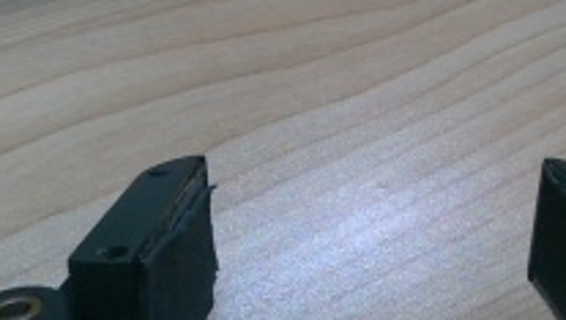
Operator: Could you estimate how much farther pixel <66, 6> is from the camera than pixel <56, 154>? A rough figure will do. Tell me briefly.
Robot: The range offset of pixel <66, 6> beyond pixel <56, 154> is 2 cm.
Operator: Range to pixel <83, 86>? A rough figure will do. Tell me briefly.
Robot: The picture puts pixel <83, 86> at a depth of 14 cm.
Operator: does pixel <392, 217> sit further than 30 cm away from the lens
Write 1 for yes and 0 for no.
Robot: 0
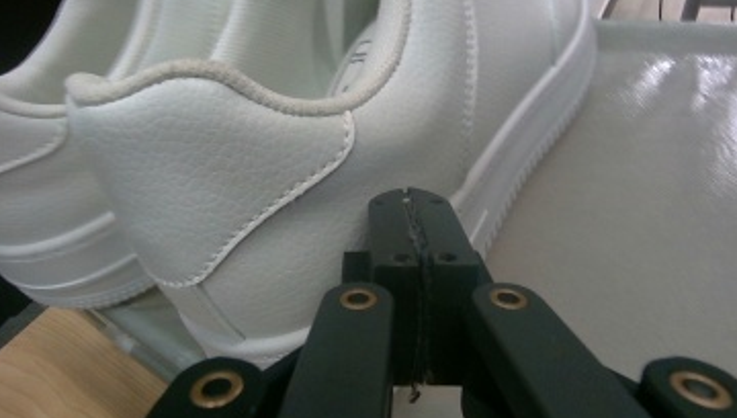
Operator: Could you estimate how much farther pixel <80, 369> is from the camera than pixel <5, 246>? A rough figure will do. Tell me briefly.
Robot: The range offset of pixel <80, 369> beyond pixel <5, 246> is 24 cm.
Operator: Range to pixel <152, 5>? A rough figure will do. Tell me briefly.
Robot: The picture puts pixel <152, 5> at a depth of 15 cm.
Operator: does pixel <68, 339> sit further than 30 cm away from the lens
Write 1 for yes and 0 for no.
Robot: 1
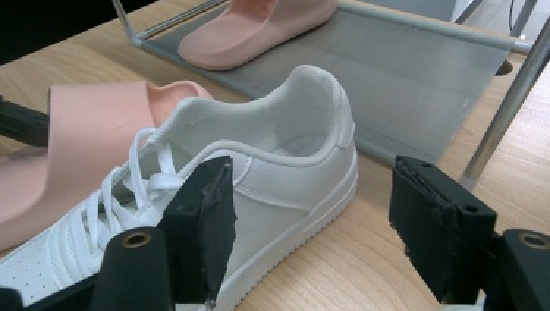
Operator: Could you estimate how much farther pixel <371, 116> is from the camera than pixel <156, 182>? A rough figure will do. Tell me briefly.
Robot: The range offset of pixel <371, 116> beyond pixel <156, 182> is 16 cm.
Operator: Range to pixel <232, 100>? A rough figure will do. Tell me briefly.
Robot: The picture puts pixel <232, 100> at a depth of 37 cm.
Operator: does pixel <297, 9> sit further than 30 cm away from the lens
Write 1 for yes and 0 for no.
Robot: 1
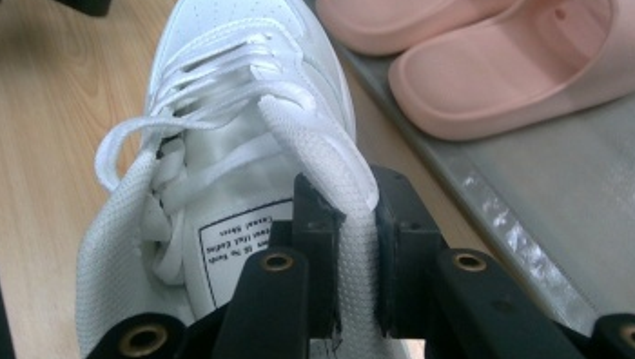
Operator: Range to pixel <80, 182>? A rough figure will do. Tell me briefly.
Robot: The picture puts pixel <80, 182> at a depth of 29 cm.
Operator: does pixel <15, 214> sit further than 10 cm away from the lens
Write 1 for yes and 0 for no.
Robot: 1
